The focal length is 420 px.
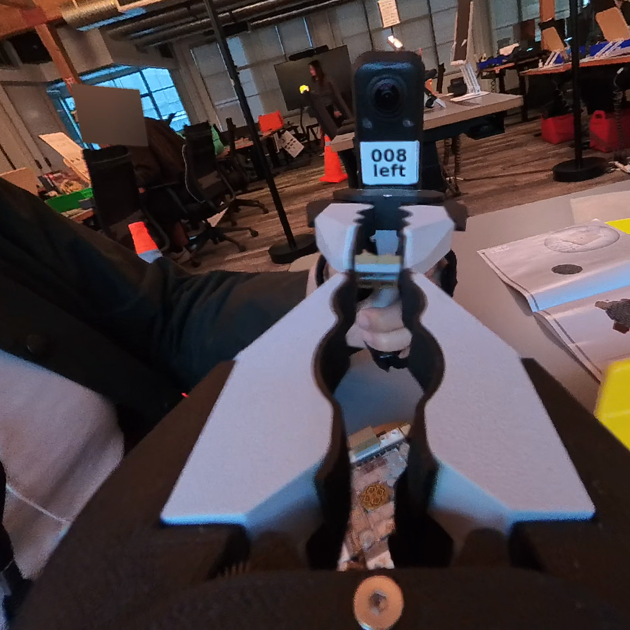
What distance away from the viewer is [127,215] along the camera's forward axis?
271.9cm

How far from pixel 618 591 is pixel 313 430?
5.1 cm

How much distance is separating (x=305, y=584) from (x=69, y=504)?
29.8 centimetres

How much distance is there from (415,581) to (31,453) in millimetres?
295

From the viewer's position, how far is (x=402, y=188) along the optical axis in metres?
0.291

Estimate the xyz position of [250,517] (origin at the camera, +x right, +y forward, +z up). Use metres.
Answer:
(-0.009, 0.066, -0.031)

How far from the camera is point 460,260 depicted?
1.830 feet

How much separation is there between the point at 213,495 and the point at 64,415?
0.286m

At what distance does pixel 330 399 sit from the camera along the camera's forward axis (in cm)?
8.5

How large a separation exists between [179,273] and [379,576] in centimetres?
44.6

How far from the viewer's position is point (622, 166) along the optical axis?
8.736ft

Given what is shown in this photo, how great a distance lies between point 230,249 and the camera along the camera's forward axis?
3.785 meters

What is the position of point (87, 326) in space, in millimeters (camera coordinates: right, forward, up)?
(-165, 355, -8)

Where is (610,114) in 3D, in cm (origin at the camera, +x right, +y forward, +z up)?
(245.7, 306.2, 165.3)

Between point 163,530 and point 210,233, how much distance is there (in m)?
3.938

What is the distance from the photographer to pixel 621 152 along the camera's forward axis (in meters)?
2.996

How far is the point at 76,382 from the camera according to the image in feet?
1.096

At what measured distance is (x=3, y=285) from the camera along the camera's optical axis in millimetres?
315
